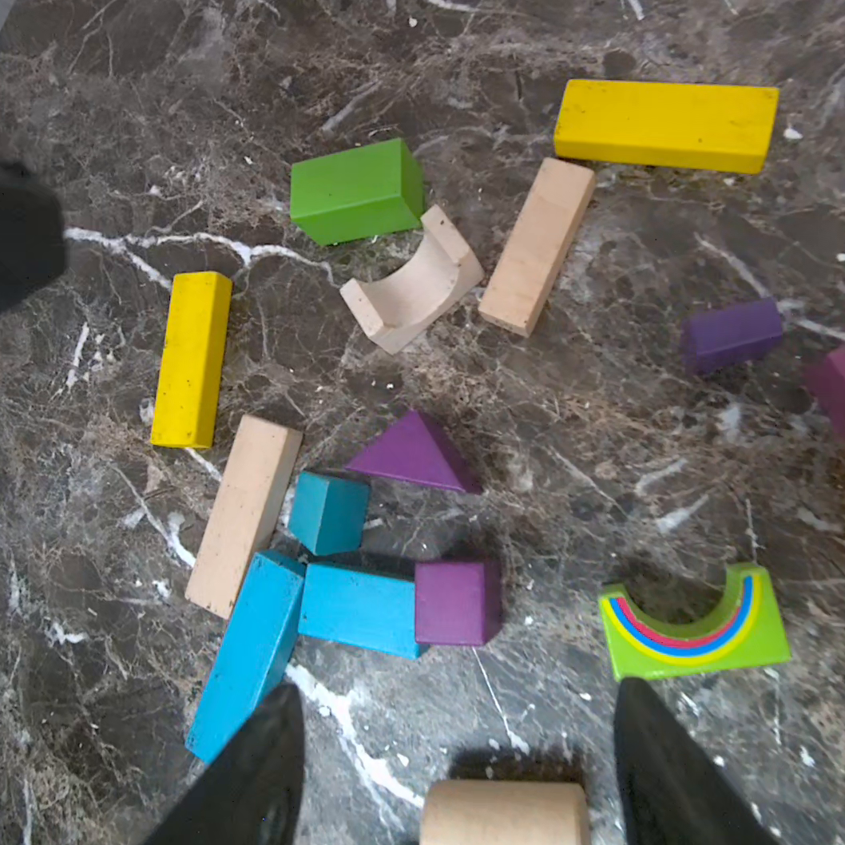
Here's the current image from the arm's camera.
Prompt: Along whichever side is longest, how long is the long yellow bar @ [667, 126]?
Response: ~90 millimeters.

Prompt: Length of the shorter yellow bar @ [190, 359]?
Response: ~91 millimeters.

Prompt: Looking at the shorter yellow bar @ [190, 359], how wide is it?
Response: ~33 millimeters.

Prompt: How wide does the plain wood plank measure?
Response: ~33 millimeters.

Prompt: Please tell me the depth of the long yellow bar @ [667, 126] as seen from the camera.
Response: ~235 millimeters.

